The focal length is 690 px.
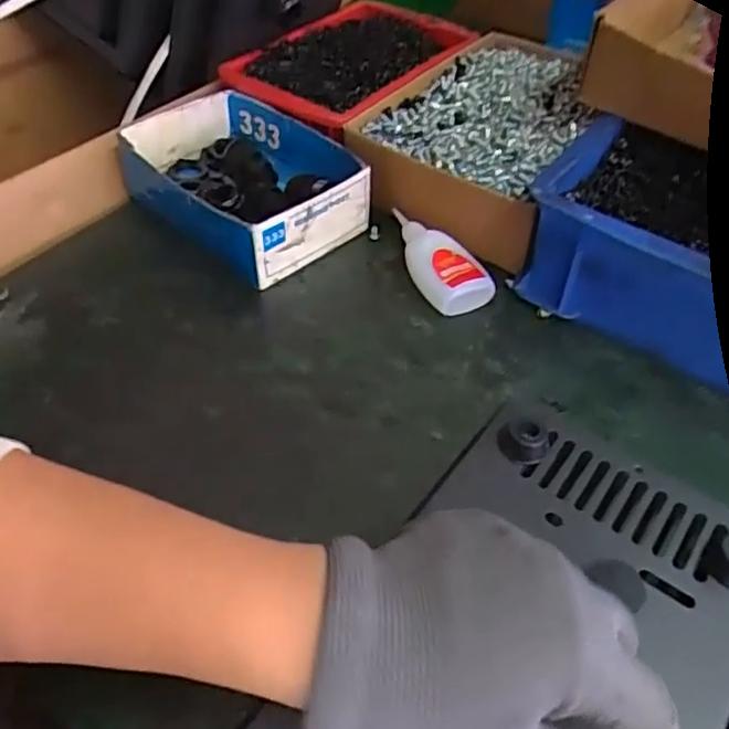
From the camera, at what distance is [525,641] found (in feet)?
0.683

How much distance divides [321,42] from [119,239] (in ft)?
0.817

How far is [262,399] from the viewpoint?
399 mm

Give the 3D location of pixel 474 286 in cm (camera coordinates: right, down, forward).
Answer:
(6.9, -4.9, 43.1)

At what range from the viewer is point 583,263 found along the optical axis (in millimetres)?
410

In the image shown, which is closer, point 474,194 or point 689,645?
point 689,645

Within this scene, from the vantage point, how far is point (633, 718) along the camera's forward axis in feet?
0.717

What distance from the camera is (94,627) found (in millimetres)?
230

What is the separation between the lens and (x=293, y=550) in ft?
0.786

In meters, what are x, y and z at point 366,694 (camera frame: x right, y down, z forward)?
(0.001, 0.101, 0.210)

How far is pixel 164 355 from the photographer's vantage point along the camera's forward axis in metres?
0.419

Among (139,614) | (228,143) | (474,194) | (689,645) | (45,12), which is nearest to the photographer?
(139,614)

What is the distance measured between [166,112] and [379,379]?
27.3 cm

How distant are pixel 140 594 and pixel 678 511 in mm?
253

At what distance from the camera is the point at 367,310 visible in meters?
0.447

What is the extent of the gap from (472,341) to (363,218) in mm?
129

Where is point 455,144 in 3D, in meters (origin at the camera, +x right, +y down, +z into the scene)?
(0.065, -0.158, 0.492)

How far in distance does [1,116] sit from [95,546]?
0.645 meters

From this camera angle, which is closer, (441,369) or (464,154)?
(441,369)

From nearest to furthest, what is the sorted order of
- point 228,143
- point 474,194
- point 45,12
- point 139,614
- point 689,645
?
point 139,614 < point 689,645 < point 474,194 < point 228,143 < point 45,12

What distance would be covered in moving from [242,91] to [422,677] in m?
0.460

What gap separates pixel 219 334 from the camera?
0.425 m

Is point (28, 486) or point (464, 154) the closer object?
point (28, 486)
